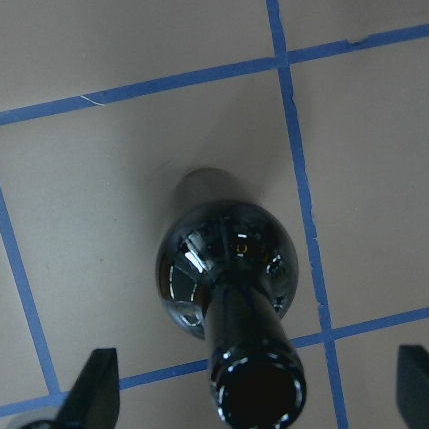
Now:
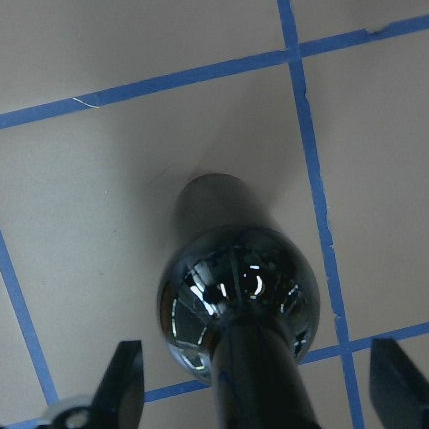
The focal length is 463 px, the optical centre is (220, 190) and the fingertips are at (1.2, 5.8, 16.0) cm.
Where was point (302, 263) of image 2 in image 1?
[285, 237]
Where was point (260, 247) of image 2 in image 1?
[248, 219]
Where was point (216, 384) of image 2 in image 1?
[208, 336]
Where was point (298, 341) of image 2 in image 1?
[276, 304]
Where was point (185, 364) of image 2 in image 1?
[183, 323]
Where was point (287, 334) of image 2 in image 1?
[269, 292]
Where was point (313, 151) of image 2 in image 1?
[299, 150]
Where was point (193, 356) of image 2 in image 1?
[190, 314]
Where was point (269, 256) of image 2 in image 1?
[255, 227]
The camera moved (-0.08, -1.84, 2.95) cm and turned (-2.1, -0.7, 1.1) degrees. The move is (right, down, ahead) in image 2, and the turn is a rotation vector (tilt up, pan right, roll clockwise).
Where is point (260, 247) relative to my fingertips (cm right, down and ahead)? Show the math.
In image 1: (248, 219)
Lens distortion: small
Corrected for the turn = (248, 219) rotated by (2.1, 0.7, -1.1) degrees = (254, 201)
Parallax in y = 201 − 247 = -46 px
Pixels from centre = 201 − 190 = 11 px
Depth = (focal length × move down − pixels from centre × move ahead) / parallax = (463 × (-1.84) − 11 × 2.95) / (-46) = (-851.92 − 32.45) / (-46) = -884.37 / (-46) = 19.2 cm
Right of the camera = (x − centre x) × depth / focal length = (260 − 220) × 19.2 / 463 = 1.7 cm
Down from the camera = (y − centre y) × depth / focal length = (247 − 190) × 19.2 / 463 = 2.4 cm
From the fingertips = (right, down, depth) − fingertips = (1.7, 2.4, 19.2) − (1.2, 5.8, 16.0) = (0.5, -3.4, 3.2) cm
Would the fingertips close on that exact spot? no
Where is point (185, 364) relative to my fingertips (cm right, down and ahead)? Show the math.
In image 1: (183, 323)
Lens distortion: small
Corrected for the turn = (183, 323) rotated by (2.1, 0.7, -1.1) degrees = (191, 305)
Parallax in y = 305 − 364 = -59 px
Pixels from centre = 305 − 190 = 115 px
Depth = (focal length × move down − pixels from centre × move ahead) / parallax = (463 × (-1.84) − 115 × 2.95) / (-59) = (-851.92 − 339.25) / (-59) = -1191.17 / (-59) = 20.2 cm
Right of the camera = (x − centre x) × depth / focal length = (185 − 220) × 20.2 / 463 = -1.5 cm
Down from the camera = (y − centre y) × depth / focal length = (364 − 190) × 20.2 / 463 = 7.6 cm
From the fingertips = (right, down, depth) − fingertips = (-1.5, 7.6, 20.2) − (1.2, 5.8, 16.0) = (-2.7, 1.8, 4.2) cm
Would the fingertips close on that exact spot? no
